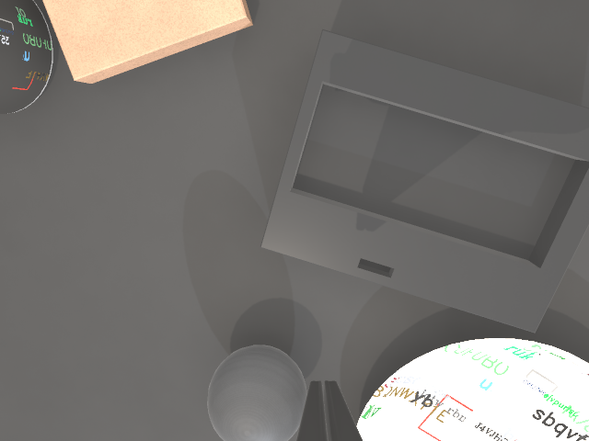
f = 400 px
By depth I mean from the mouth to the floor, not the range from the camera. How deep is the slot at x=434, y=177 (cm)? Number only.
1.2
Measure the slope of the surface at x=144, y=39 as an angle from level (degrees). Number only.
0
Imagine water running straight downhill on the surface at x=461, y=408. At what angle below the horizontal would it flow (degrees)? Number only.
0
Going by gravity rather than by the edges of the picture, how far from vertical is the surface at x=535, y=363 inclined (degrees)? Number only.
55
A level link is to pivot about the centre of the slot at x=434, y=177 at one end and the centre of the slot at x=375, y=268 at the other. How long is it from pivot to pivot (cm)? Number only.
5.0
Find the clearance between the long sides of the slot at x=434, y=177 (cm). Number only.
5.1
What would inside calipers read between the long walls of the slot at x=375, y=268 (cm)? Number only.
0.5
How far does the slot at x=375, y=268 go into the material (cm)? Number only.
0.7
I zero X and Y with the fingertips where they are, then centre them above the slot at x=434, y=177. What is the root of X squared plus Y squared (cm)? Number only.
7.8
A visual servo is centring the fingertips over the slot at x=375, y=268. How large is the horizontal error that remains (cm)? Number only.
2.9
